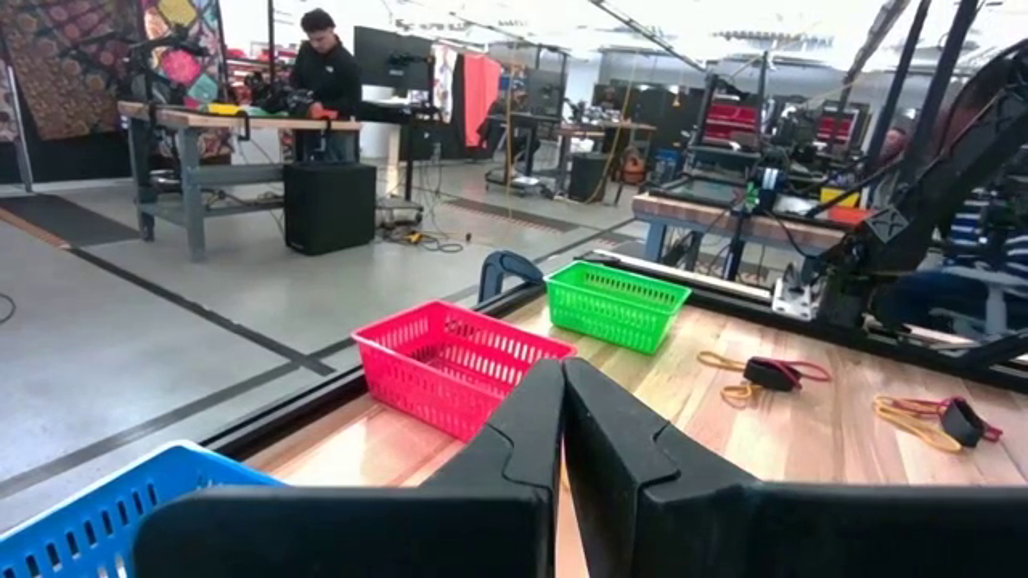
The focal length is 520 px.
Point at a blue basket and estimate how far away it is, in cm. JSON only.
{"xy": [73, 543], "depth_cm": 22.5}
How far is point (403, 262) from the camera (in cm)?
357.4
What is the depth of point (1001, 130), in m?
0.513
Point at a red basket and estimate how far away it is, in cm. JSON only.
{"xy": [476, 368], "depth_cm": 47.6}
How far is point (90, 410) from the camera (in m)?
1.706
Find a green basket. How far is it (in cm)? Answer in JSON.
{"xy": [615, 305], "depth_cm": 56.9}
